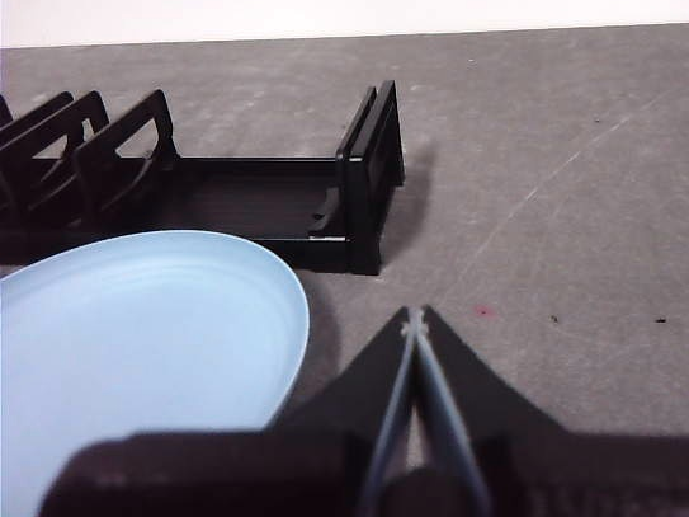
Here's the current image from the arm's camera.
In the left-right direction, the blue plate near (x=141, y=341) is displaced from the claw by 148 millimetres left.
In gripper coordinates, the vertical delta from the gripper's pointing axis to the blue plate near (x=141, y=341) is 106 millimetres down.
